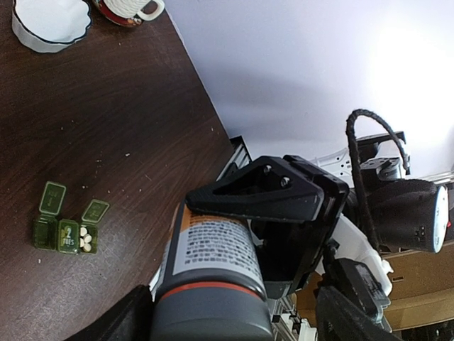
left or right to line up w/ the white scalloped bowl near (47, 26)? Use a full sentence.
Answer: The side of the gripper that the white scalloped bowl near (47, 26) is on is the left.
Before grasping, in my camera's picture, do I need to go up or down to point straight at the white scalloped bowl near (47, 26)? Use a full sentence.
Answer: In this camera frame, the fingers aim at the white scalloped bowl near (47, 26) once they move up.
What forward advance puts the fingertips level with the white scalloped bowl near (47, 26)? Use a full sentence.
Answer: Only counting the approach direction, the white scalloped bowl near (47, 26) is forward of the fingertip plane by 25.3 cm.
